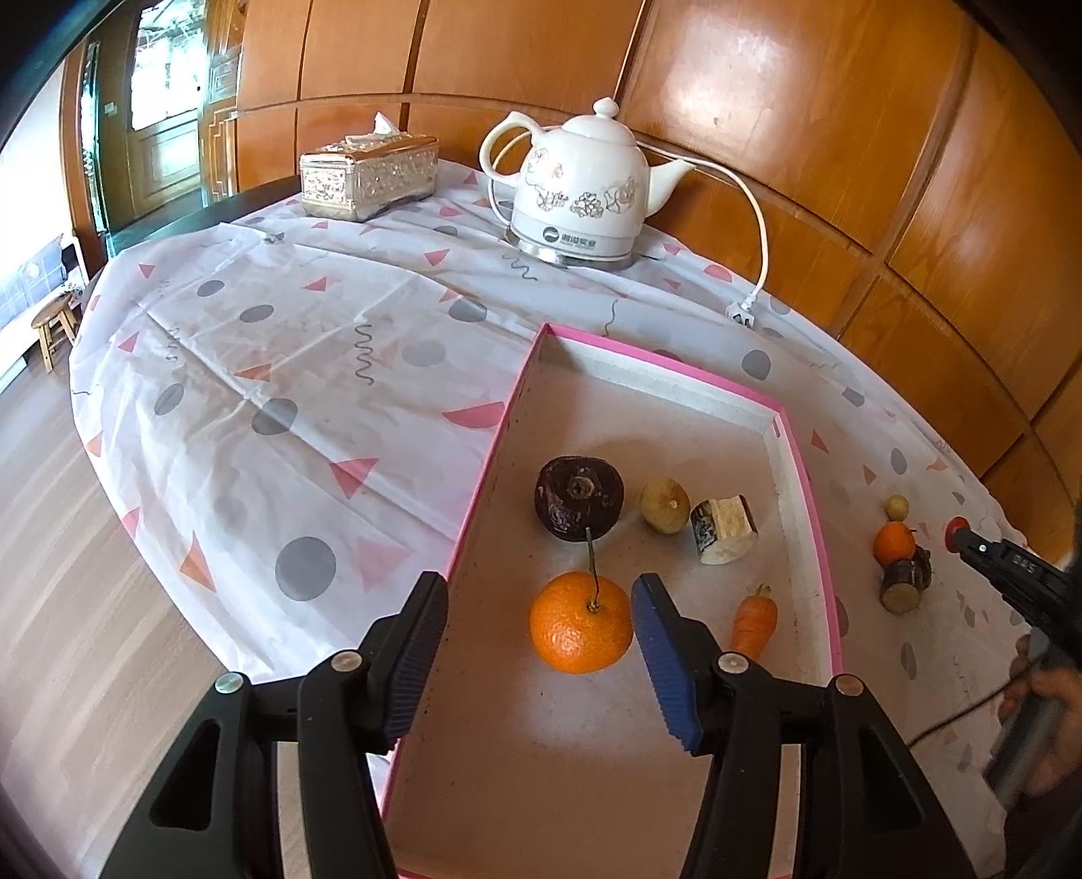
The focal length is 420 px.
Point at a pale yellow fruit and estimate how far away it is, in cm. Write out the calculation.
Position in the image: (663, 502)
Opposite edges: (664, 478), (664, 533)
Apparent size = 533 - 478 = 55 px
Physical size: about 2.8 cm
Distance = focal length * physical size / apparent size = 420 * 2.8 / 55 = 21.4 cm
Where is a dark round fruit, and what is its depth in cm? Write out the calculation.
Position in the image: (580, 492)
Opposite edges: (534, 495), (622, 502)
Apparent size = sqrt((622 - 534)^2 + (502 - 495)^2) = 88 px
Physical size: about 4.1 cm
Distance = focal length * physical size / apparent size = 420 * 4.1 / 88 = 19.6 cm
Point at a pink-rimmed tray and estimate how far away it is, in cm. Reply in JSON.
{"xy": [524, 770], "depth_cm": 12.9}
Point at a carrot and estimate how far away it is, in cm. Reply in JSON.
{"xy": [757, 614], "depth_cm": 17.1}
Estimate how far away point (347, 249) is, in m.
0.35
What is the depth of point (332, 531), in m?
0.18
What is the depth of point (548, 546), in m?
0.19
